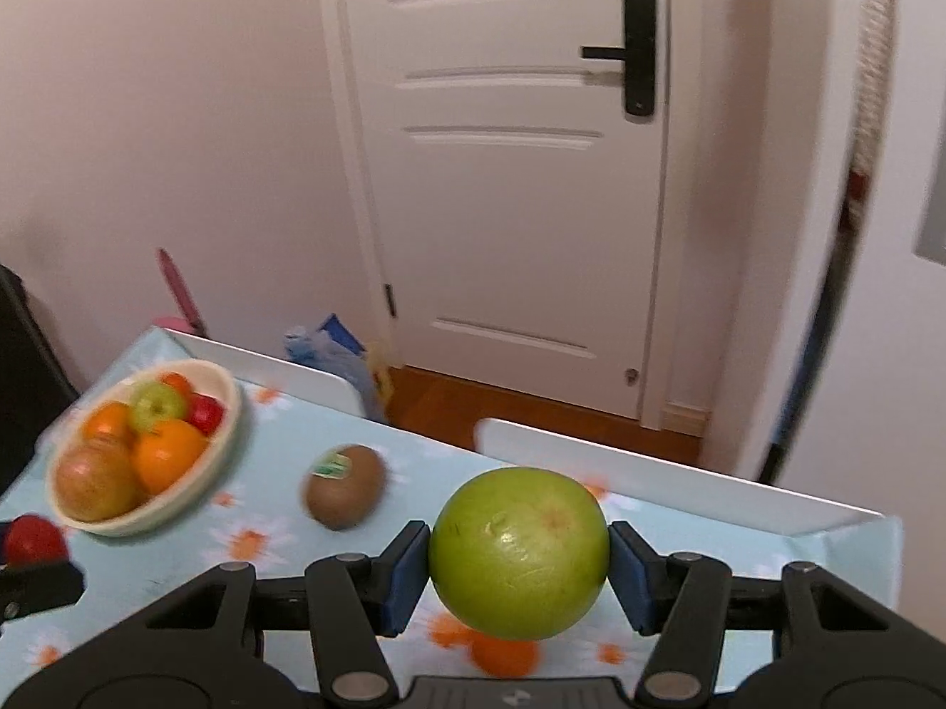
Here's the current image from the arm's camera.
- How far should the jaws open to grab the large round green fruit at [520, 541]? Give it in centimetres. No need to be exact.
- ~4 centimetres
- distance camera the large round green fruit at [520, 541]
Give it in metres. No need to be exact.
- ~0.12 metres
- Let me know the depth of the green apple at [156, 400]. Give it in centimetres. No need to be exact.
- ~37 centimetres
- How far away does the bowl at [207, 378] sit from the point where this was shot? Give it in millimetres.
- ~429 millimetres
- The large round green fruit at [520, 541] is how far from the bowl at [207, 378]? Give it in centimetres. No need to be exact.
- ~42 centimetres
